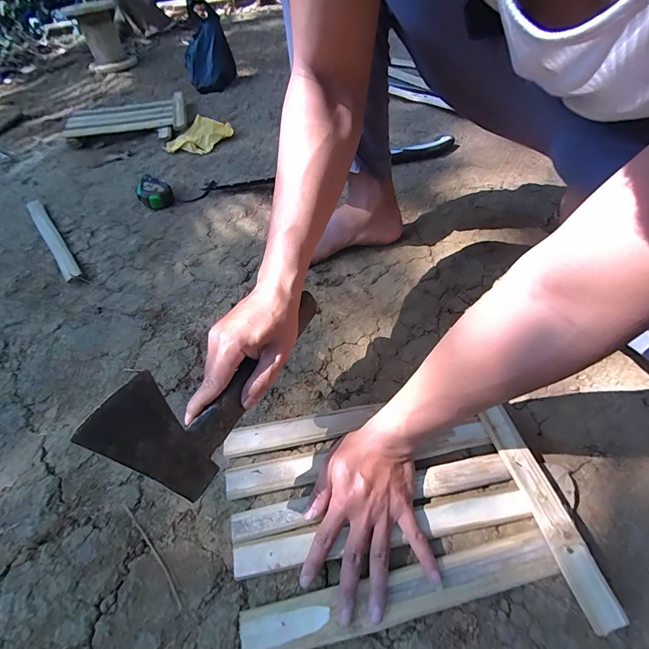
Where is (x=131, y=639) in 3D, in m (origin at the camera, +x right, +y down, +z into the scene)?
(-0.196, 0.320, 0.344)

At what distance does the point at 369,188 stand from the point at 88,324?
21.03 inches

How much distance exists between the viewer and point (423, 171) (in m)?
0.774

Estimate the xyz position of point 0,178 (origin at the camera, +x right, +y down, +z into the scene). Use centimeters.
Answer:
(-89.5, -40.2, 93.5)

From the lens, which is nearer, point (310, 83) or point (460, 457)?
point (310, 83)

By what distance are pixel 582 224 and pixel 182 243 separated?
0.678m

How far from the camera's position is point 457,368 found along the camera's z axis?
0.279 metres

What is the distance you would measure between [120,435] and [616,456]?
0.533 metres

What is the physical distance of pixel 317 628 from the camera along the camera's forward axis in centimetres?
32.2

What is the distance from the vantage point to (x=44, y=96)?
132.8cm

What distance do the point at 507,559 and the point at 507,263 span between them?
427 mm

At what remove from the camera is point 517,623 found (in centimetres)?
32.8

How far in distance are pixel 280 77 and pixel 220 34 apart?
0.795 feet

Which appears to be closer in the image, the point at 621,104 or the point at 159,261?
the point at 621,104

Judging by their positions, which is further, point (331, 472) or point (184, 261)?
point (184, 261)

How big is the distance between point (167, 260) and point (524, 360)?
0.649m

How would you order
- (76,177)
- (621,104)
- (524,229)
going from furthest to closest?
(76,177) > (524,229) > (621,104)

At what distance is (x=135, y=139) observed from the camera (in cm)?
102.1

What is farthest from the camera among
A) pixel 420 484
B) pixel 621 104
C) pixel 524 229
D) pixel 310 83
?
pixel 524 229

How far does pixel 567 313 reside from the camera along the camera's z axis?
20.8 centimetres

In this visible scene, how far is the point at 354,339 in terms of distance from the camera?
52.6 cm

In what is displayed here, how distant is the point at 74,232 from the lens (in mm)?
739

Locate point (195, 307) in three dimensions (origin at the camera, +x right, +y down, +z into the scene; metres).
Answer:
(-0.228, -0.030, 0.599)
